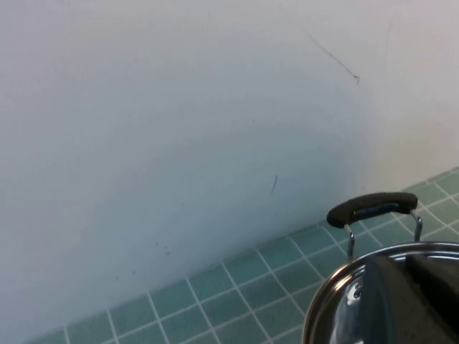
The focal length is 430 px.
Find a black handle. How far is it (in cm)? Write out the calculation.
Location: (374, 204)
Edges: (327, 217), (416, 197)
Span in pixels = √((416 − 327)² + (217 − 197)²) = 91 px
True span ≈ 8.4 cm
Depth = focal length × true span / span in pixels = 430 × 8.4 / 91 = 39.7 cm
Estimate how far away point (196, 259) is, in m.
0.597
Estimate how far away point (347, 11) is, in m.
0.492
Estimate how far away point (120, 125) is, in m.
0.452
